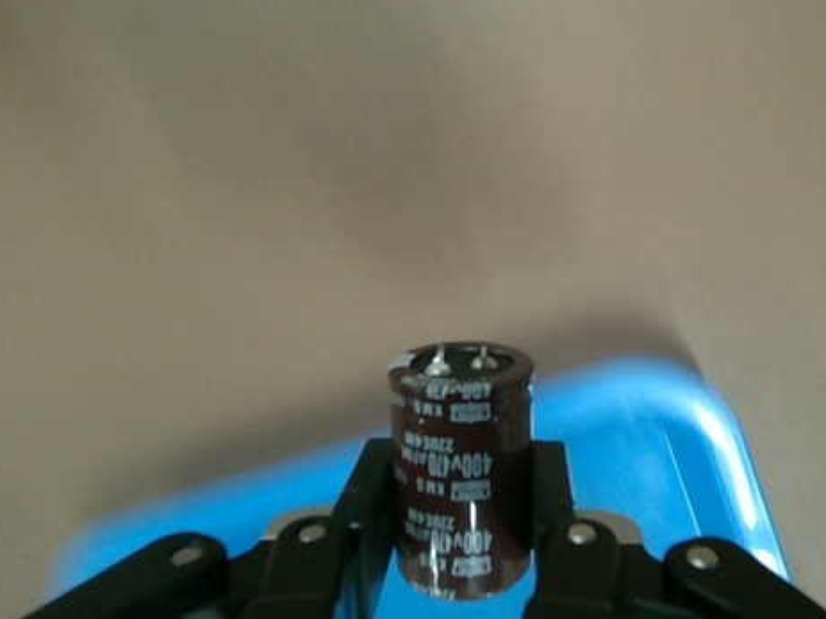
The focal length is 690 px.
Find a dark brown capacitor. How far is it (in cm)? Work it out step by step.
Position in the image: (461, 464)
Edges: (461, 343), (461, 600)
Size in the image = 600 - 343 = 257 px
Physical size ≈ 5.1 cm
Depth = focal length × physical size / size in the image = 690 × 5.1 / 257 = 13.7 cm
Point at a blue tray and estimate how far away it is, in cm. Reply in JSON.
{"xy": [687, 430], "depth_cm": 23.9}
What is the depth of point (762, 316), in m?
0.257
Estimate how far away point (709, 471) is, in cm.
23.8
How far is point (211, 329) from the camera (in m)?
0.271
